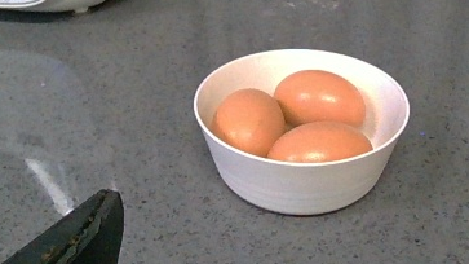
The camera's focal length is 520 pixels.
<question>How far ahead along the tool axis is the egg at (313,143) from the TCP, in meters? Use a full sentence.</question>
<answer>Measured along the approach axis, the fingertips are short of the egg at (313,143) by 0.133 m.</answer>
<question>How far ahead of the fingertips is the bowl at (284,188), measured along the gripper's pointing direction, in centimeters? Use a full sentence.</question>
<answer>The axial distance from the jaws to the bowl at (284,188) is 11.8 cm.</answer>
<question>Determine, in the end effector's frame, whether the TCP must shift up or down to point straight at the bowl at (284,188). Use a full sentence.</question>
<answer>To aim directly at the bowl at (284,188), the end effector must shift, in its own frame, down.</answer>
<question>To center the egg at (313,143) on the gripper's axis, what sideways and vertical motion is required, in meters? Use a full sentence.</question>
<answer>In the gripper frame, pointing the fingers straight at the egg at (313,143) calls for a shift of 0.007 m right and 0.080 m down.</answer>
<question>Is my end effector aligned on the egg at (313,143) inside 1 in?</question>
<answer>No</answer>
